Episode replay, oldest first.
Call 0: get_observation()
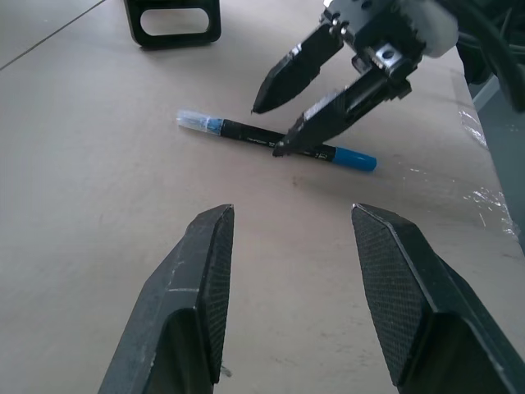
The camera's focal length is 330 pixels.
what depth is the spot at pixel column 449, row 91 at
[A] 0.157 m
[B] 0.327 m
B
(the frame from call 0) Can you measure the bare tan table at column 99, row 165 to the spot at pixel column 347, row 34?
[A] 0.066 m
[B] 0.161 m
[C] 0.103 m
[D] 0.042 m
B
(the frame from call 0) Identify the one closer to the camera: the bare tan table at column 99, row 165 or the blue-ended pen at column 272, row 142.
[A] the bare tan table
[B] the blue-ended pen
A
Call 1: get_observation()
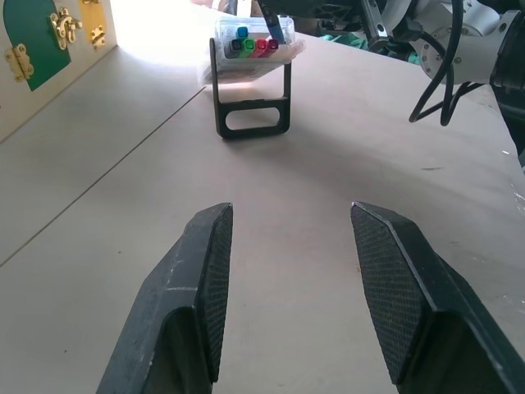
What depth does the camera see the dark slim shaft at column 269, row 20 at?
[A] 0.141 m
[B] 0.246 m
B
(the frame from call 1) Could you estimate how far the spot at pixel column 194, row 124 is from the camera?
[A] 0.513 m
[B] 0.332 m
B
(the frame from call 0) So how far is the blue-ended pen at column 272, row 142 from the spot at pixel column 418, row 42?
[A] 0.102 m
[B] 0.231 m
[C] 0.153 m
A
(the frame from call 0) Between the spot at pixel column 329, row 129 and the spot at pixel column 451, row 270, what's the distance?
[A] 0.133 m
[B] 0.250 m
A
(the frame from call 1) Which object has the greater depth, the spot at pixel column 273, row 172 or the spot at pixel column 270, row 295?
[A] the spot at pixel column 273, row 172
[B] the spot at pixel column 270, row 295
A
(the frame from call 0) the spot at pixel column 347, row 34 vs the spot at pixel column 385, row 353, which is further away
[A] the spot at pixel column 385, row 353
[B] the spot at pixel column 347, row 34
B
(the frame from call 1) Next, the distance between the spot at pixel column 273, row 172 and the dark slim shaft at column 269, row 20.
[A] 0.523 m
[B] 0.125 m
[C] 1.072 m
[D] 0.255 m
B
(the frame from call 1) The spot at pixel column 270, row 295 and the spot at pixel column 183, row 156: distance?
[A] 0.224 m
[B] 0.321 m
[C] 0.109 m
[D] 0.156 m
D
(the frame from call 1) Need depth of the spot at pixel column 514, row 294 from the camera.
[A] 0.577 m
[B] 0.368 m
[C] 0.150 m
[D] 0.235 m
D
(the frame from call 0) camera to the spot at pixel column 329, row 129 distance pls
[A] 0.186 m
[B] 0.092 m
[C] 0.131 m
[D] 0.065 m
A
